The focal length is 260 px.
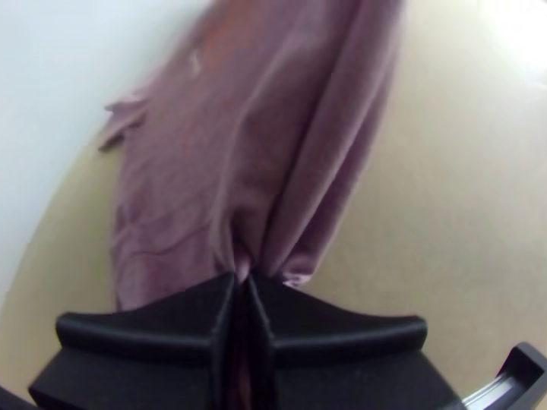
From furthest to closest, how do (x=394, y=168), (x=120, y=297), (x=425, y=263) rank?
(x=120, y=297) > (x=394, y=168) > (x=425, y=263)

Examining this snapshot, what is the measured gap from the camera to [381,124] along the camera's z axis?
159 mm

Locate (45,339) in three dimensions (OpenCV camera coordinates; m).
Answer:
(-0.251, 0.153, 0.180)

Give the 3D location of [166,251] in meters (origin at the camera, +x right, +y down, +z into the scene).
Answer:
(-0.070, 0.031, 0.161)

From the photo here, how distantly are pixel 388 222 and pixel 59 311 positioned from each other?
30.5 centimetres

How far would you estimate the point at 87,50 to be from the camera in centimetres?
34.7

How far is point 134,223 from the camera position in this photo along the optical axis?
189 millimetres

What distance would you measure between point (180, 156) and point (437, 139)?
0.19 meters

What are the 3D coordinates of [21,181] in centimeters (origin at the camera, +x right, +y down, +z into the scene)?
(-48.2, -5.1, 33.0)

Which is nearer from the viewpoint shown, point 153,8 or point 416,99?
point 416,99

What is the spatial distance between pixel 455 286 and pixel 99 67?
1.976ft

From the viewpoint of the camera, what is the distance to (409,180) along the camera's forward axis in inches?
5.41

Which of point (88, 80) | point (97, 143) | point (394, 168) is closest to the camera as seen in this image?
point (394, 168)

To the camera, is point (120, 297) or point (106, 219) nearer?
point (120, 297)

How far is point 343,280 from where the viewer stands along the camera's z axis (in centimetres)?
12.6

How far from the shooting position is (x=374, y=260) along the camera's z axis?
0.12 meters

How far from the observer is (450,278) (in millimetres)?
105

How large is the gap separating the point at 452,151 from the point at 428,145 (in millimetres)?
17

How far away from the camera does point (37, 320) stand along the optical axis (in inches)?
7.85

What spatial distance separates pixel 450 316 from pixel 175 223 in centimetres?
17.5

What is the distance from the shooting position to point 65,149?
392mm

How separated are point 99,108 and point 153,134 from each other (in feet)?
1.04

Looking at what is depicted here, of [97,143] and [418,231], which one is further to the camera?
[97,143]
